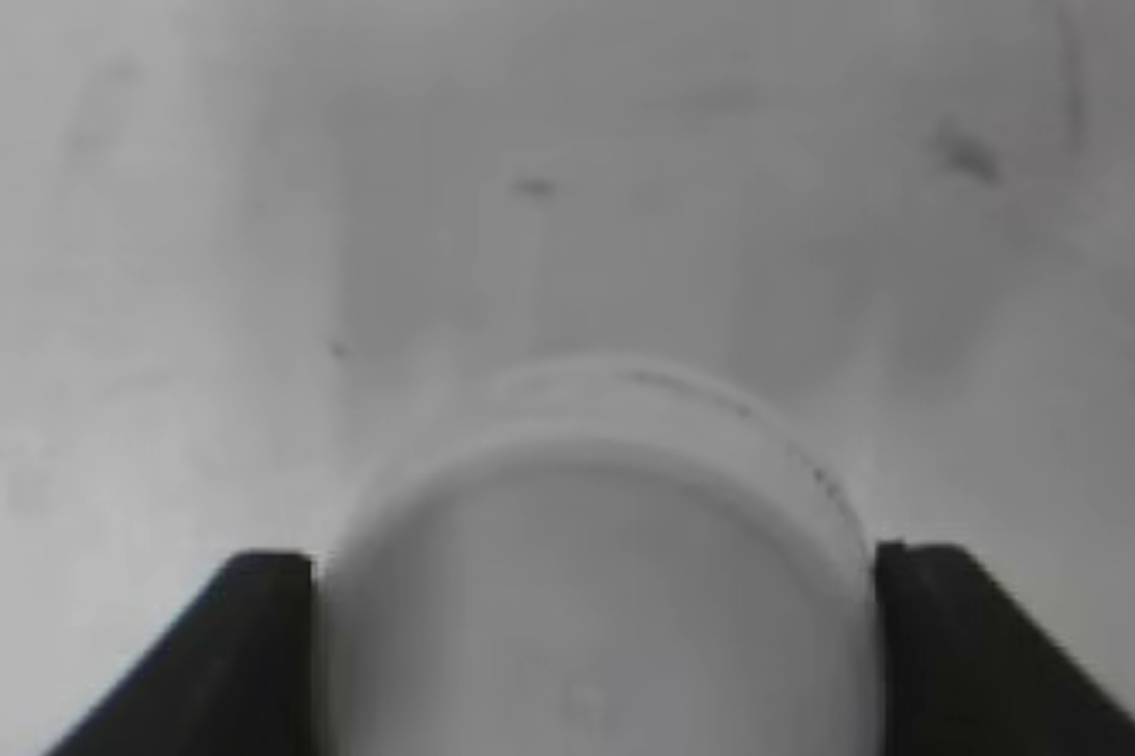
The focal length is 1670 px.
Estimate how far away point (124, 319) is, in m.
0.143
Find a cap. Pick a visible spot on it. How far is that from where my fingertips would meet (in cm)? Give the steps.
Where the fingertips would meet: at (600, 673), depth ≈ 12.1 cm
Cap: at (593, 658), depth ≈ 10.6 cm
Forward = object depth − fingertip depth = 10.6 − 12.1 = -1.5 cm
Right of the fingertips ≈ 0.0 cm
Down from the fingertips ≈ -0.4 cm
Straight-line distance = √(forward² + right² + down²) = √((-1.5)² + 0.0² + (-0.4)²) = 1.6 cm
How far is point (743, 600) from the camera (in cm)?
10.5
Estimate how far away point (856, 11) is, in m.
0.131
